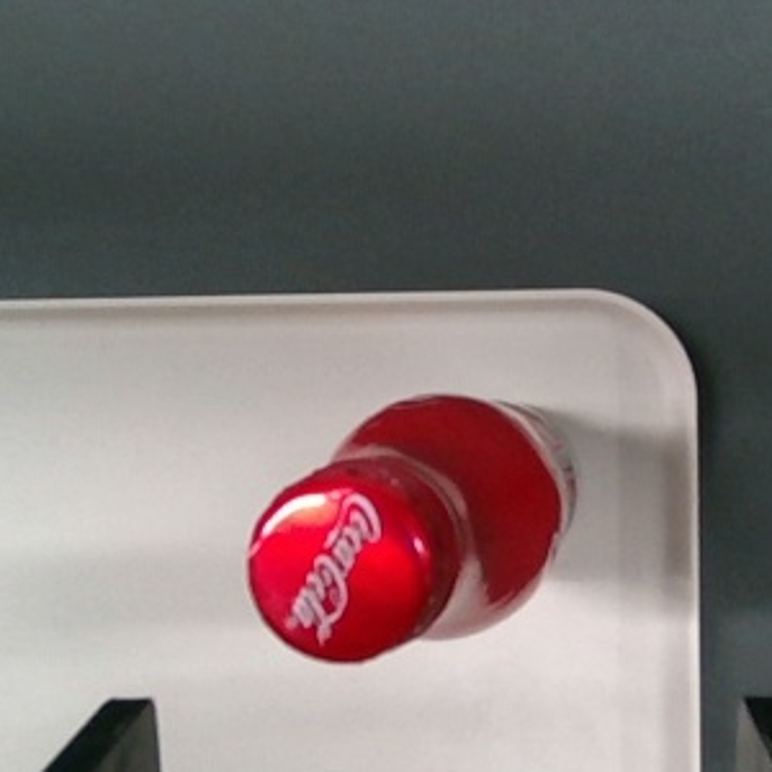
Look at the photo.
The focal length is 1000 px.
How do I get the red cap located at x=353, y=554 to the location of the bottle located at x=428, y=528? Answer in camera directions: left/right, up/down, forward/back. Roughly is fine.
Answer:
1 cm to the right, 0 cm up, 0 cm forward.
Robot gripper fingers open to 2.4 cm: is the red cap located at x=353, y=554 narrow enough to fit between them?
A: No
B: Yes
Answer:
A
